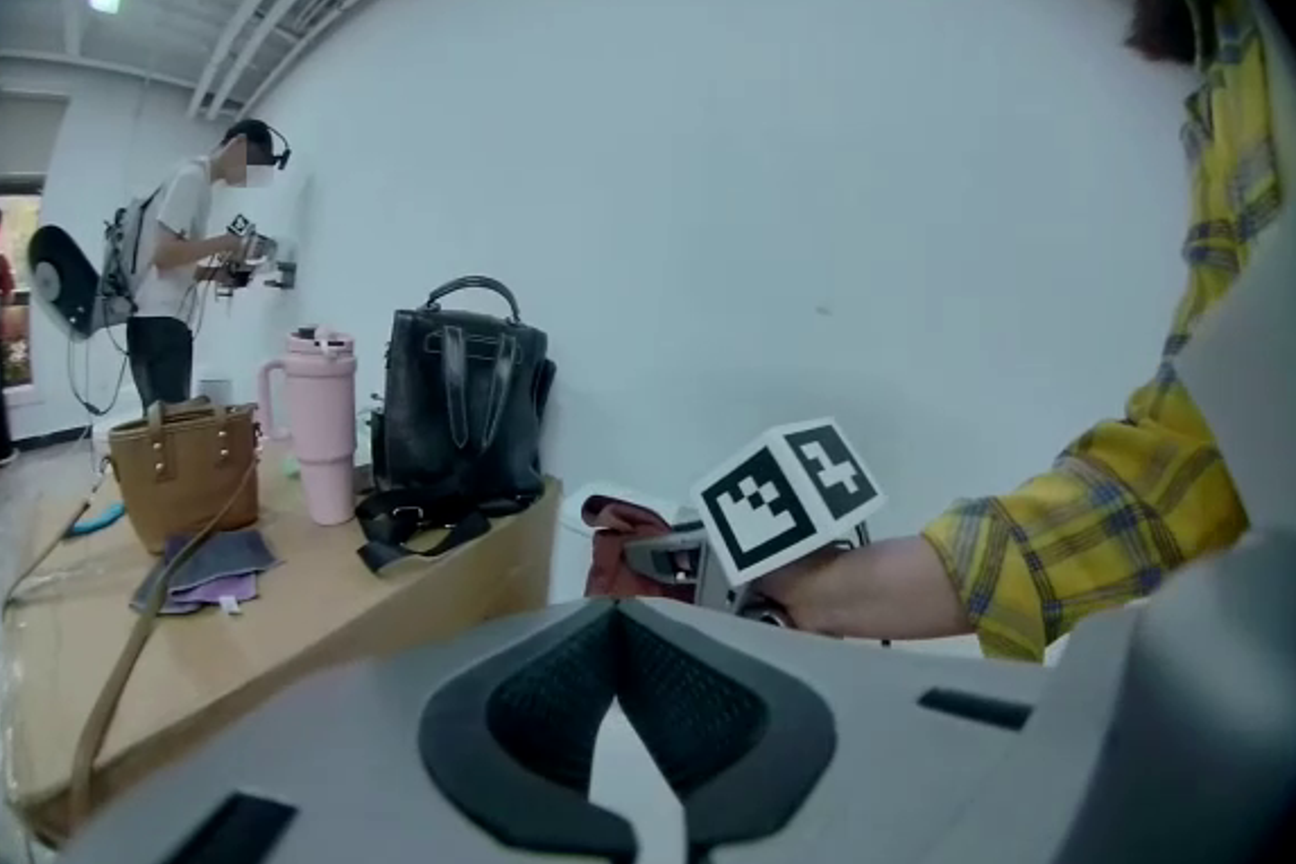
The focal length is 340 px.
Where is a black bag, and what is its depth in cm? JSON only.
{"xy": [469, 378], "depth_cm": 43.5}
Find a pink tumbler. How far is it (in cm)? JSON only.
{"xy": [317, 363], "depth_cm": 33.0}
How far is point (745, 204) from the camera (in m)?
0.473
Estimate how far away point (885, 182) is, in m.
0.386
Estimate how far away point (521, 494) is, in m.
0.534
